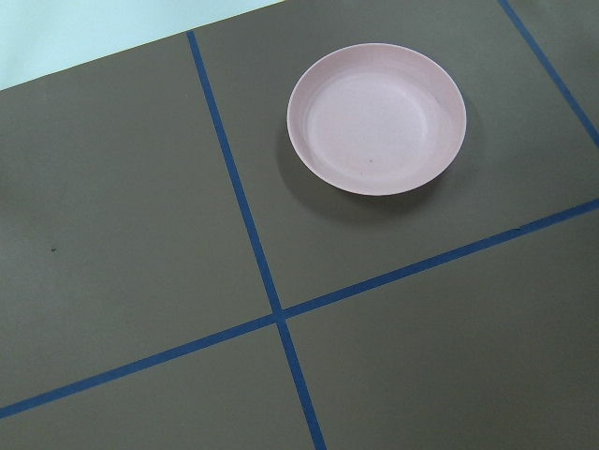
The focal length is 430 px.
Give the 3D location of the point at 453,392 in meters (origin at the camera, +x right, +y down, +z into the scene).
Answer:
(0.148, 0.159, 0.418)

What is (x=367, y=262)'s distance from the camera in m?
0.47

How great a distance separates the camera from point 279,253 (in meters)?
0.48

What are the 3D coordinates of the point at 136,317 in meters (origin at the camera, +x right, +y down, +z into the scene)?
(-0.174, 0.096, 0.462)

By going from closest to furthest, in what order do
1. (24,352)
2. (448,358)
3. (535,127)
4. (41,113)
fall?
(448,358) < (24,352) < (535,127) < (41,113)

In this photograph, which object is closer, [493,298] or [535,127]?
[493,298]

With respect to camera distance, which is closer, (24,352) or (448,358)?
(448,358)

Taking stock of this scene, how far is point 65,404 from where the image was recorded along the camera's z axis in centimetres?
43.7

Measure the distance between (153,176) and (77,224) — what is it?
102mm

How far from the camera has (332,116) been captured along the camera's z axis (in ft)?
1.72

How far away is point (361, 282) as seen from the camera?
0.46 metres

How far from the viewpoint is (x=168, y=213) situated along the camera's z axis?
0.50 meters

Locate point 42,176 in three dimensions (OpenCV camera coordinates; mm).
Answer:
(-312, -61, 526)

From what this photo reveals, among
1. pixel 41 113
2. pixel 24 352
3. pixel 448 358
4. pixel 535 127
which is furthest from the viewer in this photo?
pixel 41 113

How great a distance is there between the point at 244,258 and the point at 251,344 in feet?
0.30

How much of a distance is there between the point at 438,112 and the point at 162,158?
1.095 ft

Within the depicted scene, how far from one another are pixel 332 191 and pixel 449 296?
0.17 m

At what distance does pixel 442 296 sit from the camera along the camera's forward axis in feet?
1.47

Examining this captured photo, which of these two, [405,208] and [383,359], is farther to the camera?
[405,208]

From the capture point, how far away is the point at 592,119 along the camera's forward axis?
1.661ft

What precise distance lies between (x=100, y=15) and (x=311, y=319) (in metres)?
0.53

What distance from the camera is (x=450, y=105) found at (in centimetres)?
50.6

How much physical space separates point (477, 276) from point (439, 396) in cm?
12.8
